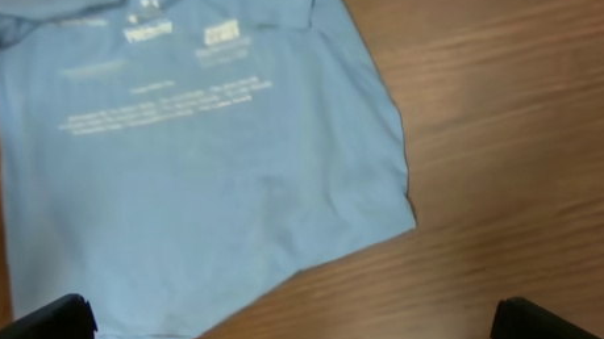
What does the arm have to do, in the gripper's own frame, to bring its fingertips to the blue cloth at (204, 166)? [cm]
9.4 cm to the left, 11.7 cm down, 33.1 cm forward

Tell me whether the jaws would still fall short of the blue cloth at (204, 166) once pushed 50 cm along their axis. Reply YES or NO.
NO

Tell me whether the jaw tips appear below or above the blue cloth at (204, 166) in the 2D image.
below

